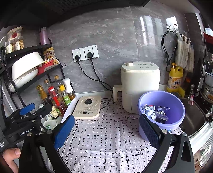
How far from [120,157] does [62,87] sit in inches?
20.45

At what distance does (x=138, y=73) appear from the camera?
31.7cm

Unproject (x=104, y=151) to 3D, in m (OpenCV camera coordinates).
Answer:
(-0.007, 0.255, 0.277)

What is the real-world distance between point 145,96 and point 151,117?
9.1 cm

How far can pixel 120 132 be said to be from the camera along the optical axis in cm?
35.7

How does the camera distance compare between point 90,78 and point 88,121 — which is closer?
point 88,121

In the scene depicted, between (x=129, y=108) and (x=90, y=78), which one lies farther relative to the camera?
(x=90, y=78)

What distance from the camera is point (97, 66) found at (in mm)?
537

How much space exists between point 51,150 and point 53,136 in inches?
0.83

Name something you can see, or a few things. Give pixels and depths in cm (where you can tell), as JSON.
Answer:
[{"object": "cream induction plate", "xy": [87, 108], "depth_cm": 51.2}, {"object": "purple plastic bucket", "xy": [173, 123], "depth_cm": 16.6}, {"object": "sink", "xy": [191, 119]}, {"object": "cream air fryer", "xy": [139, 86], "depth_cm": 34.3}]

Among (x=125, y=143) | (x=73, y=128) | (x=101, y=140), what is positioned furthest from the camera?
(x=73, y=128)

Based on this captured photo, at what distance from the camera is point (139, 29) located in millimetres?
389

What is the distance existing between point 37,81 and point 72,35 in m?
0.416

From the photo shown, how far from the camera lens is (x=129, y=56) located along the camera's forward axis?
0.493 m

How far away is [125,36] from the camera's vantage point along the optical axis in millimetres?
423

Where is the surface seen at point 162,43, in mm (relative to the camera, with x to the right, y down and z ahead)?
(409, -345, 410)

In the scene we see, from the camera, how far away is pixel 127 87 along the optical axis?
377 millimetres

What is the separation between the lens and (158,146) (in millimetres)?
55
